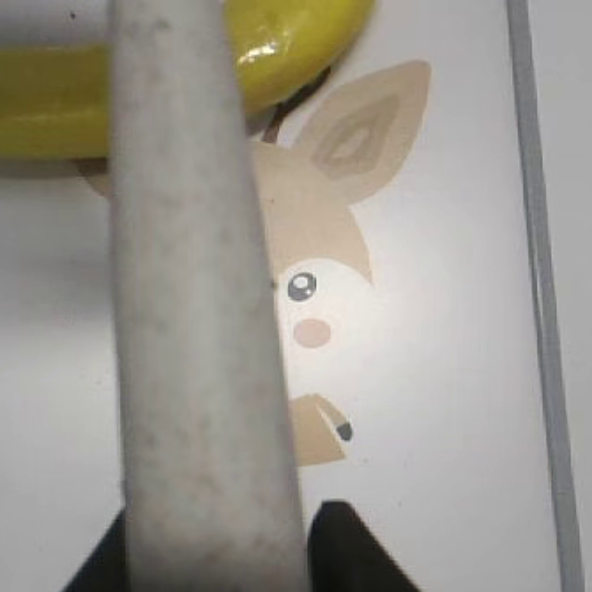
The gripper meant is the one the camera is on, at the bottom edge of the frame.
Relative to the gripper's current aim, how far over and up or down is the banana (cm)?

left: 7.2; up: 4.1

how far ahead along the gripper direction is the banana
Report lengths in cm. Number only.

20.2

